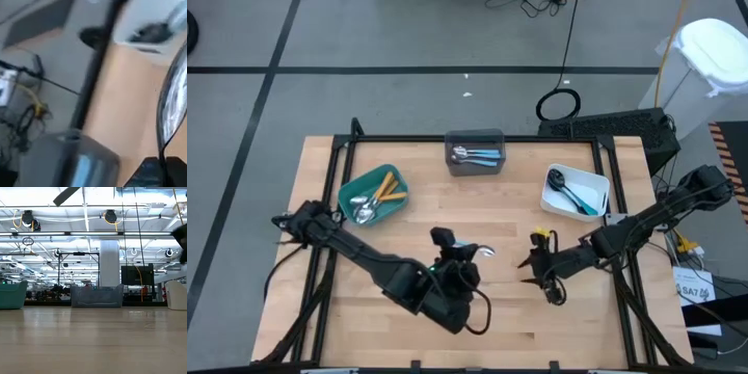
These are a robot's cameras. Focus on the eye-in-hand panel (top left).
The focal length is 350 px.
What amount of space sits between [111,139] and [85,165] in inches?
2.30

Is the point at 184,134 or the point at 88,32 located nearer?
the point at 184,134

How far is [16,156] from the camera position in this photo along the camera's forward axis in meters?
2.650

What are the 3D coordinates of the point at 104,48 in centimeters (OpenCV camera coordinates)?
(2.4, -8.8, 69.0)

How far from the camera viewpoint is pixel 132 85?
58.2 cm

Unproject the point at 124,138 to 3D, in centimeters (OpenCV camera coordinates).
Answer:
(5.0, 7.1, 53.4)

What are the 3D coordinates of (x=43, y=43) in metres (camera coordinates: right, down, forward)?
(-0.455, -0.459, 3.266)

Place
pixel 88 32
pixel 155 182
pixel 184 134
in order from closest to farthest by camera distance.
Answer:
pixel 155 182
pixel 184 134
pixel 88 32

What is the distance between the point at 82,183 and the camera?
21.46 inches

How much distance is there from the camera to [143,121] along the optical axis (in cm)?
51.6

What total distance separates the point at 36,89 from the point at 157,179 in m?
2.901

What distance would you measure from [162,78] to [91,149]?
0.156 m

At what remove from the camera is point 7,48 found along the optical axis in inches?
155.82

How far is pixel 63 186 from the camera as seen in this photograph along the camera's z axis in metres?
0.586

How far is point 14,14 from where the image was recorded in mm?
4355

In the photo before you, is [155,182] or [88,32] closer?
[155,182]

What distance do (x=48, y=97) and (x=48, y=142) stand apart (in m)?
2.167

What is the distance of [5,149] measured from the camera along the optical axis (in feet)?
9.344

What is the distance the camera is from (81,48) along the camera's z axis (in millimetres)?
2639

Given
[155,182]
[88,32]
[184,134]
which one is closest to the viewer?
[155,182]

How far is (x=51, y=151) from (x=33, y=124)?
215.1 cm

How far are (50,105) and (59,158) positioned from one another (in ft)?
6.775
